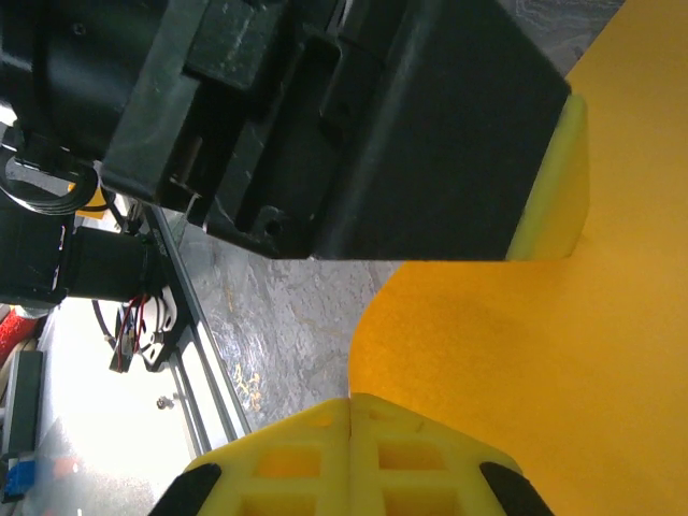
Could you estimate how far the paper @ [538, 367] is from the camera?
(A) 13.7 cm (B) 25.5 cm
A
how far is it the surface at [133, 142] to the paper @ [538, 367]
(A) 4.3 cm (B) 23.1 cm (C) 7.5 cm (D) 13.2 cm
D
The surface at [491, 318] or the surface at [334, 382], which one's closer?
(A) the surface at [334, 382] (B) the surface at [491, 318]
B
Depth estimate for the surface at [535, 364], please.
(A) 3.9 cm (B) 25.9 cm (C) 7.3 cm (D) 13.8 cm
D
How far from the camera would you say the surface at [133, 142] is?
(A) 6.6 cm (B) 10.5 cm (C) 4.2 cm
A
How far is it from the surface at [334, 382] over to the surface at [535, 364]?
(A) 14.6 cm (B) 9.7 cm
B
Find which of the surface at [633, 201] and the surface at [299, 240] lies farther from the camera.
(A) the surface at [633, 201] (B) the surface at [299, 240]
A
